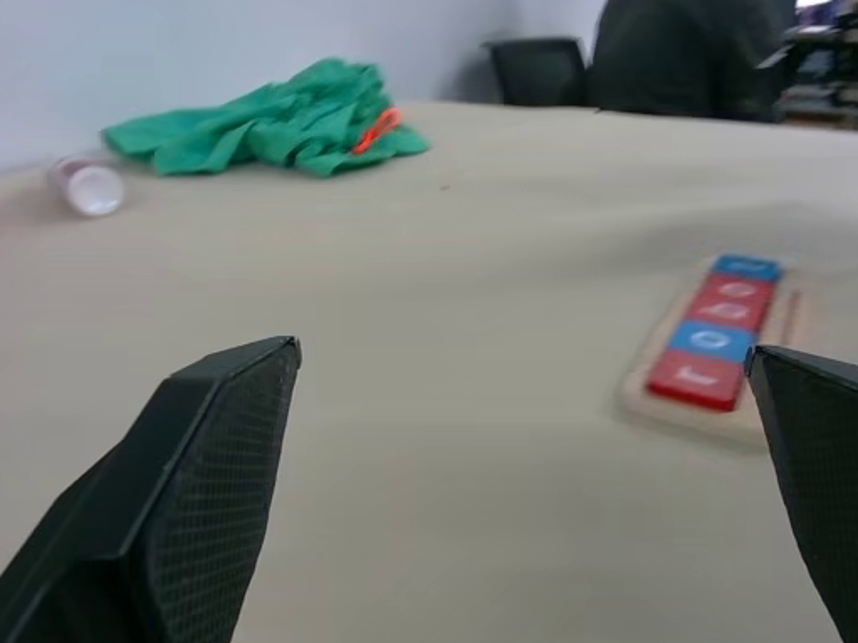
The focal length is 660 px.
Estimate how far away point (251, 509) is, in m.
0.080
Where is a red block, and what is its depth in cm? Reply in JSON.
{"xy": [690, 378], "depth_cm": 24.6}
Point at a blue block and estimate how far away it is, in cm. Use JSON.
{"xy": [732, 264], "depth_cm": 35.2}
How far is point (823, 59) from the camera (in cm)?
40.8
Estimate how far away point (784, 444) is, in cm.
9.2
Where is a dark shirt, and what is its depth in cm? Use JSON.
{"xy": [687, 32], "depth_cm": 98.1}
